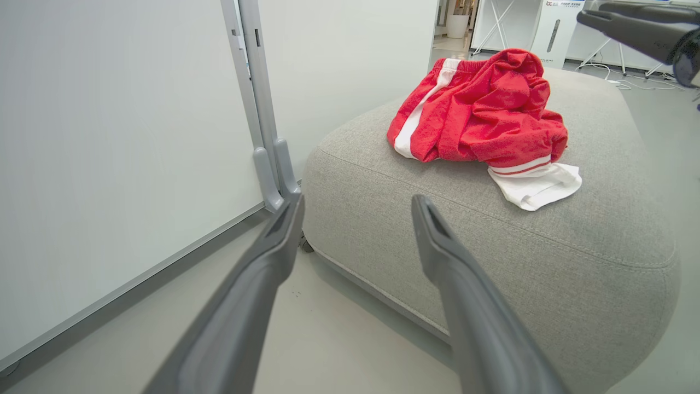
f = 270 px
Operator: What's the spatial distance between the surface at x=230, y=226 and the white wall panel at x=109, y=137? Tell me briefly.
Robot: Around 33.7 centimeters.
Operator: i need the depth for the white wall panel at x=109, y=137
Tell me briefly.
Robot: About 43.7 centimeters.
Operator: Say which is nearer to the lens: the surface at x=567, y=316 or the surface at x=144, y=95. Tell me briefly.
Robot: the surface at x=567, y=316
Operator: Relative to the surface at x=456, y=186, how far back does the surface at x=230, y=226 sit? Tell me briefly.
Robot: My estimate is 34.2 centimeters.
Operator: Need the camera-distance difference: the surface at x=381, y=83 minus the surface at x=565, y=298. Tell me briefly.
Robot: Close to 75.6 centimeters.
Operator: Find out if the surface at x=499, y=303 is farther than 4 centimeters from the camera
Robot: yes
